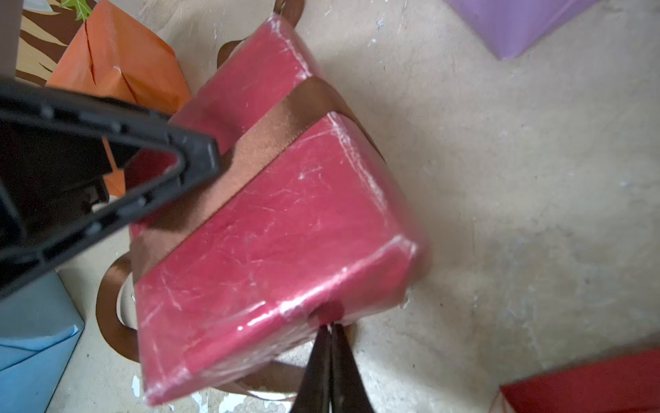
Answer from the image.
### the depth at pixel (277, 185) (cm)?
9.2 cm

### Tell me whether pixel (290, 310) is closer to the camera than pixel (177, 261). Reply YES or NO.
YES

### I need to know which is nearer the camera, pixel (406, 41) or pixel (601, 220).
Pixel (601, 220)

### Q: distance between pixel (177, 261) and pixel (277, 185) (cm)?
6.0 cm

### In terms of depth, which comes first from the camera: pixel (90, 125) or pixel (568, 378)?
Pixel (90, 125)

